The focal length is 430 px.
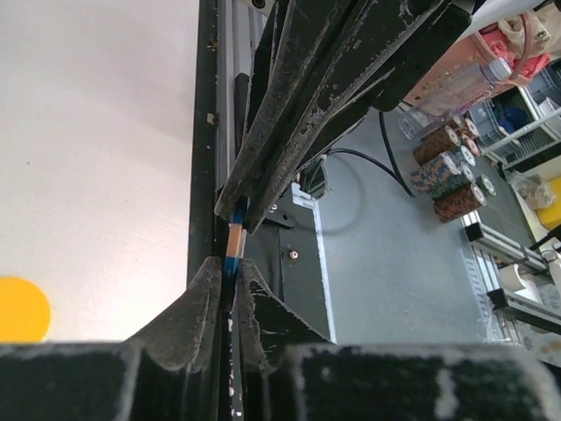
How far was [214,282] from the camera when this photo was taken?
0.376 feet

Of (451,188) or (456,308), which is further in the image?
(451,188)

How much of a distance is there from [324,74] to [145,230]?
0.855ft

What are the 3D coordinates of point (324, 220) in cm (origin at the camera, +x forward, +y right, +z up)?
(50.9, 4.9, -1.2)

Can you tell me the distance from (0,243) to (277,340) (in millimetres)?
259

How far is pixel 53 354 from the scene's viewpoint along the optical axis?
3.2 centimetres

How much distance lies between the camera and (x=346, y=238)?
0.524 m

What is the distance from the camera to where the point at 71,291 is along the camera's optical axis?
0.280 meters

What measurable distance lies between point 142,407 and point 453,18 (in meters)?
0.152

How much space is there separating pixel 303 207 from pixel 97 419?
464 mm

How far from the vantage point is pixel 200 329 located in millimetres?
83

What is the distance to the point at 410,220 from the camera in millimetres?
655

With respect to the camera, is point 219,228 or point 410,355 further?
point 219,228

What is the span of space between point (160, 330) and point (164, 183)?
0.313 meters

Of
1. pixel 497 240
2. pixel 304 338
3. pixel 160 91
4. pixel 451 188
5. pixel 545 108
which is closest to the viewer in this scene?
pixel 304 338

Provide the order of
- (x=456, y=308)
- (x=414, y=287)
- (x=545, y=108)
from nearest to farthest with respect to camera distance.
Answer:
1. (x=414, y=287)
2. (x=456, y=308)
3. (x=545, y=108)

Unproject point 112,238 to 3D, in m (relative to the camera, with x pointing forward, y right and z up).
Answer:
(0.319, -0.131, -0.022)

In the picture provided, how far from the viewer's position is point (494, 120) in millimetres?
3939

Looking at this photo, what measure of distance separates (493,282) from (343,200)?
14.52 inches

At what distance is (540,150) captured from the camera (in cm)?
389.5

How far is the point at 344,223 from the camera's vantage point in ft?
1.750

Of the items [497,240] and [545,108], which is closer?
[497,240]

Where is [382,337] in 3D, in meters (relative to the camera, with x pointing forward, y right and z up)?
(0.484, 0.110, -0.140)
